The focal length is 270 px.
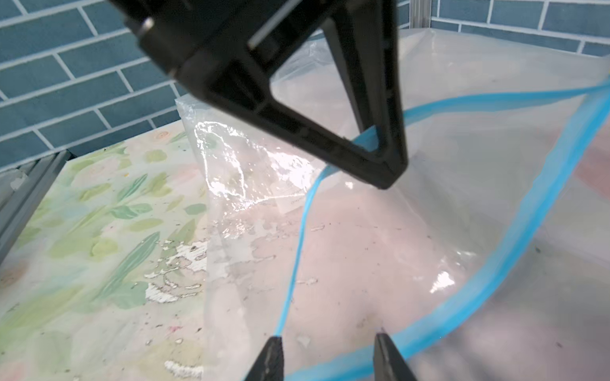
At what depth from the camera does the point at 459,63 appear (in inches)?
15.07

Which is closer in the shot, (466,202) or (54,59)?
(466,202)

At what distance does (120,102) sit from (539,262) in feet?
1.932

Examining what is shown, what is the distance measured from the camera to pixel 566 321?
128 millimetres

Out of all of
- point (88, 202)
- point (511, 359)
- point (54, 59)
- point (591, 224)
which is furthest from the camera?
point (54, 59)

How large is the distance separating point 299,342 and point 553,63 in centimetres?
43.7

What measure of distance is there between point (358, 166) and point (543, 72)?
37.7 centimetres

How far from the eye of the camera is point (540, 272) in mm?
149

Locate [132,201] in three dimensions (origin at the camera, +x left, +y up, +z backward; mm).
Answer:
(192, -12, -317)

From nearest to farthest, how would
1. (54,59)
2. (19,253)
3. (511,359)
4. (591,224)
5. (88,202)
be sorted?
(511,359), (591,224), (19,253), (88,202), (54,59)

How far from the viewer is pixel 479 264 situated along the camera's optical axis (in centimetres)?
16.2

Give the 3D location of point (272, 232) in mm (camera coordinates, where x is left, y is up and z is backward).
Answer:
(26, -33, -228)

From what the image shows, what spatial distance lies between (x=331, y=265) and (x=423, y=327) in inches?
2.70

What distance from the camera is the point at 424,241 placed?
0.184 meters

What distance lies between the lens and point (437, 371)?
5.07 inches

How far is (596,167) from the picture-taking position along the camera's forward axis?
19.3 centimetres

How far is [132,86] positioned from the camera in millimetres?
476

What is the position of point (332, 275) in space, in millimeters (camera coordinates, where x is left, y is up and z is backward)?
(-20, -56, -184)

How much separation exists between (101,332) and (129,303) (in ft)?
0.073

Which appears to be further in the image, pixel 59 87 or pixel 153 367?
pixel 59 87

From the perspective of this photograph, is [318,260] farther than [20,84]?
No

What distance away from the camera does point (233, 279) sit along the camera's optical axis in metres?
0.203
